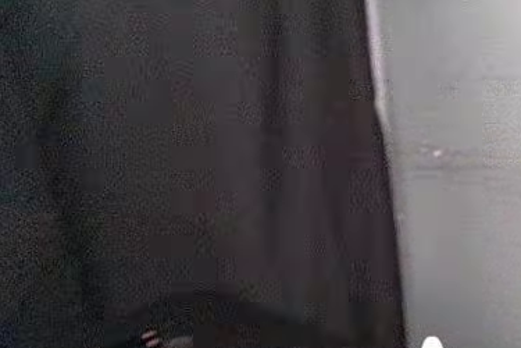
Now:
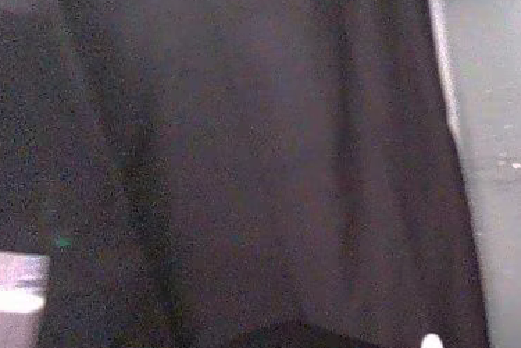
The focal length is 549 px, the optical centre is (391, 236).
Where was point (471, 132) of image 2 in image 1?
[397, 117]
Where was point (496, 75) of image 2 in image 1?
[424, 64]
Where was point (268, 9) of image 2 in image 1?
out of view
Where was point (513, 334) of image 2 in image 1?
[427, 315]
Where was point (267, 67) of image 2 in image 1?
[195, 35]
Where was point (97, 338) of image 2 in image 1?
[1, 297]
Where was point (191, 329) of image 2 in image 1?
[103, 292]
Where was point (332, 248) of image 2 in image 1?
[254, 221]
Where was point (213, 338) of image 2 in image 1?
[126, 303]
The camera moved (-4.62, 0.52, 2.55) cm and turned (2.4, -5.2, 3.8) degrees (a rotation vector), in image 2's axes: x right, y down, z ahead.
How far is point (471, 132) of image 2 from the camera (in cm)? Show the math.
In image 1: (397, 117)
Lens distortion: small
Without the rotation = (397, 117) rotated by (-2.4, 5.2, -3.8) degrees = (440, 139)
Shift in x = 440 - 471 = -31 px
Pixels from centre = 440 - 391 = 49 px
Depth = (focal length · move right - pixels from centre · move ahead) / shift = (549 · (-4.62) - 49 · 2.55) / (-31) = (-2536.38 - 124.95) / (-31) = -2661.33 / (-31) = 85.8 cm
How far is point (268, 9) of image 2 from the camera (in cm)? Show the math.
In image 1: out of view, so can't triangulate
Estimated depth ≈ 75.4 cm
